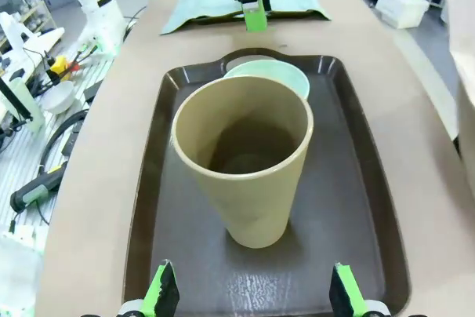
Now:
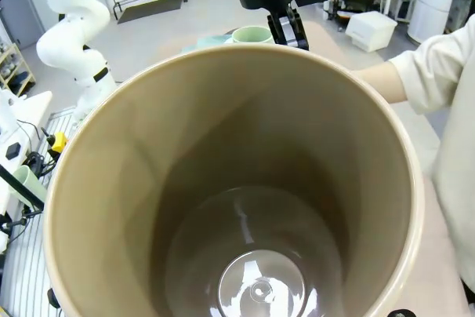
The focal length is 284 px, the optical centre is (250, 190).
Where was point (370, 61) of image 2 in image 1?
[398, 37]
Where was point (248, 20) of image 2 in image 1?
out of view
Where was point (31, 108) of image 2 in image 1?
[43, 43]
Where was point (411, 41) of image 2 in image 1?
[443, 25]
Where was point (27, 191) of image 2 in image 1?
[13, 95]
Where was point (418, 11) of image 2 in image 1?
out of view
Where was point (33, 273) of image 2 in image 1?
[8, 183]
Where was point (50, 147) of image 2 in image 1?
[49, 67]
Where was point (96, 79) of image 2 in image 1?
[100, 4]
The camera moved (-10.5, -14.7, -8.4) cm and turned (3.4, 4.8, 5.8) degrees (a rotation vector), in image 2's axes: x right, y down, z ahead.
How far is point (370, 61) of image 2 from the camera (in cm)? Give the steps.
Same point in image 1: (398, 37)
Lens distortion: too large to triangulate
Depth ≈ 219.0 cm
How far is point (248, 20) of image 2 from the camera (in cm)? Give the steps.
Same point in image 1: out of view, so can't triangulate
Depth ≈ 270.8 cm
